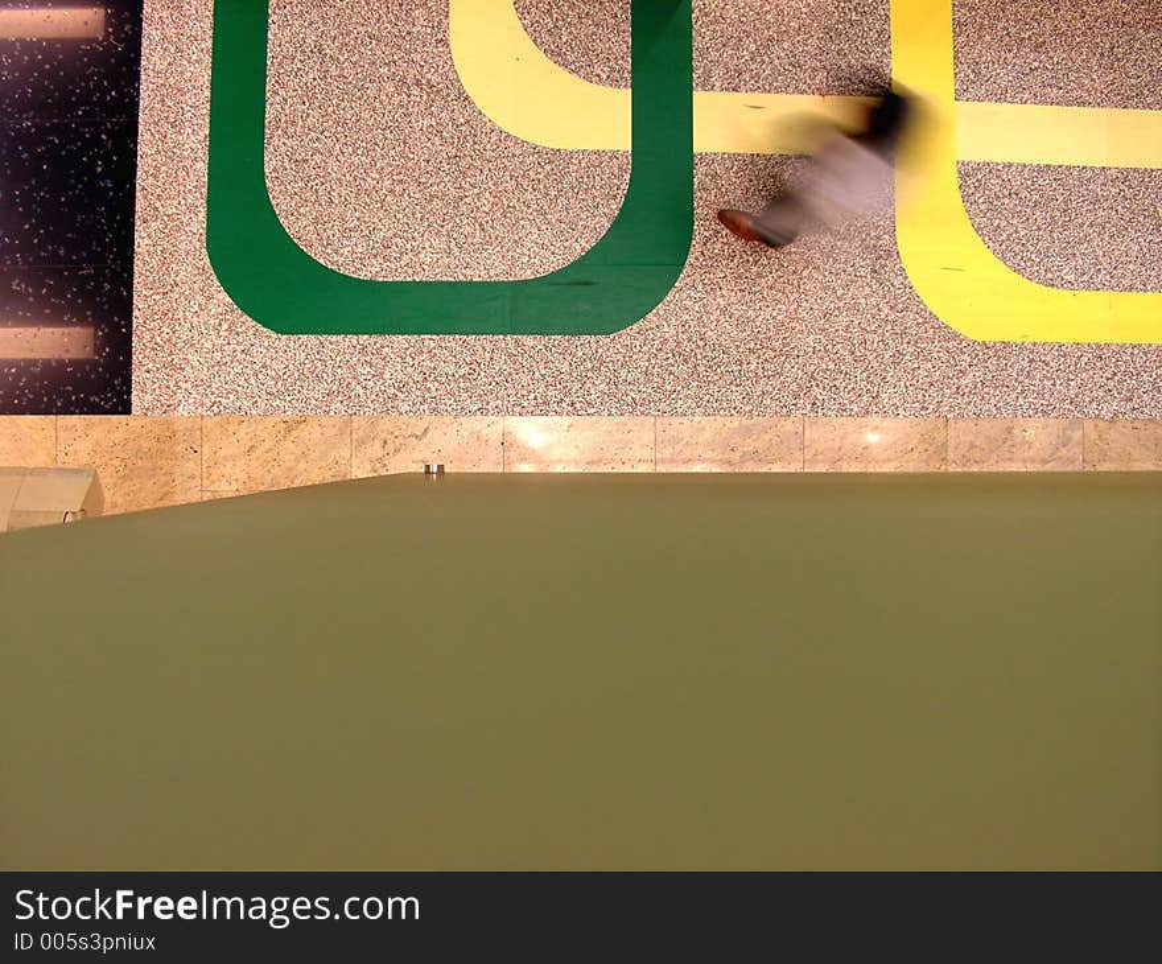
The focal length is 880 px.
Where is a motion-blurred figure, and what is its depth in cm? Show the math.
Location: (832, 177)
Endpoints: (749, 241), (914, 110)
Size in the image = √((914 − 749)² + (241 − 110)²) = 211 px
Real size ≈ 85.0 cm
Distance = focal length × real size ÷ size in the image = 880 × 85.0 ÷ 211 = 354.5 cm
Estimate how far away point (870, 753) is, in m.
0.898
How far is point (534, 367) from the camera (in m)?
3.468
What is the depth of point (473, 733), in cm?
91.2
